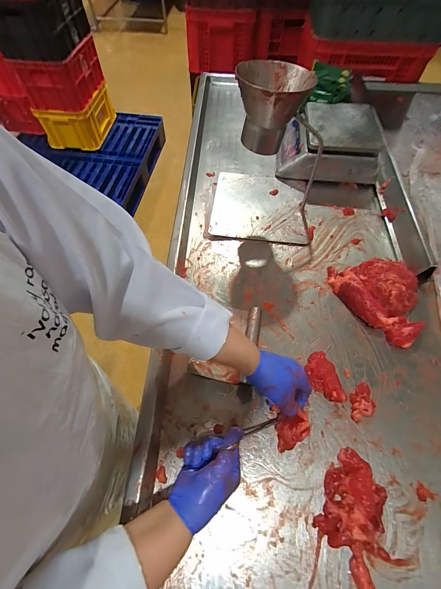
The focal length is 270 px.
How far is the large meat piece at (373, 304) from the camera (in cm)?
57.0
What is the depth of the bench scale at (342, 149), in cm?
77.8
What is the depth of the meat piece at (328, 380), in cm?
48.0
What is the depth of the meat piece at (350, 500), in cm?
39.5
